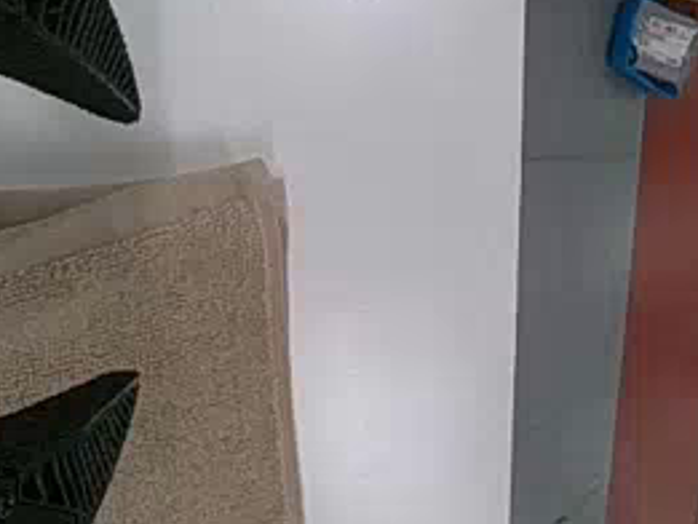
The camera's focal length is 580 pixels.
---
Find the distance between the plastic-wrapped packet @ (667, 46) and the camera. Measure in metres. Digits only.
1.61
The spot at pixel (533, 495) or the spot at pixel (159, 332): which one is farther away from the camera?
spot at pixel (533, 495)
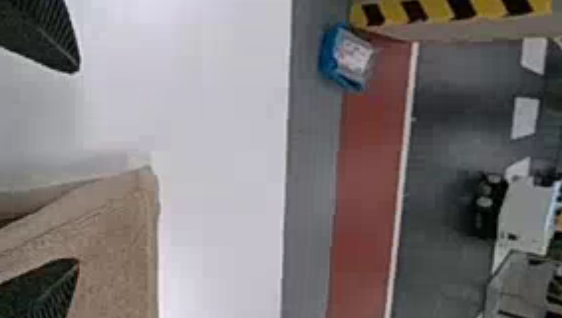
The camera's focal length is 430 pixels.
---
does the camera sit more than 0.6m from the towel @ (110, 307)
No.
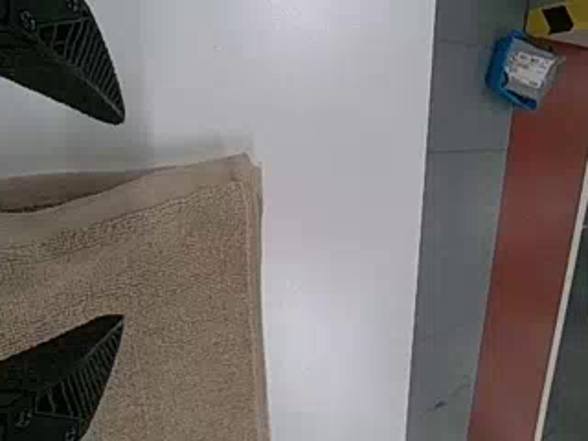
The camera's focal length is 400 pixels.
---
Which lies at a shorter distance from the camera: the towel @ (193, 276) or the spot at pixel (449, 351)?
towel @ (193, 276)
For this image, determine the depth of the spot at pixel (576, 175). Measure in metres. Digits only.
2.26
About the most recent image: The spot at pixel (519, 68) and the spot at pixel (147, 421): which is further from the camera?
spot at pixel (519, 68)
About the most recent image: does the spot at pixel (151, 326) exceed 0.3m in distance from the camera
No.
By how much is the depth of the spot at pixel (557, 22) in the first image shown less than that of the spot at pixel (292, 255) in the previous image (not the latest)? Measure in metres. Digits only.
0.45
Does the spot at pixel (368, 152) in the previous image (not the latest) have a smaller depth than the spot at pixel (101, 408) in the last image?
No.
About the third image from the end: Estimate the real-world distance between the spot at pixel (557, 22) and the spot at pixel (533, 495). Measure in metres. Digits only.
1.42
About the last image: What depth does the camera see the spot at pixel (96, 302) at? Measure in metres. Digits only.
0.20
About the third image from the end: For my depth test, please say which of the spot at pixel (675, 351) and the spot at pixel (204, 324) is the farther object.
spot at pixel (675, 351)
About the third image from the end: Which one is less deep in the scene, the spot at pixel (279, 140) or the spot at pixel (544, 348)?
spot at pixel (279, 140)
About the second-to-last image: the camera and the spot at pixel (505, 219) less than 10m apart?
Yes.
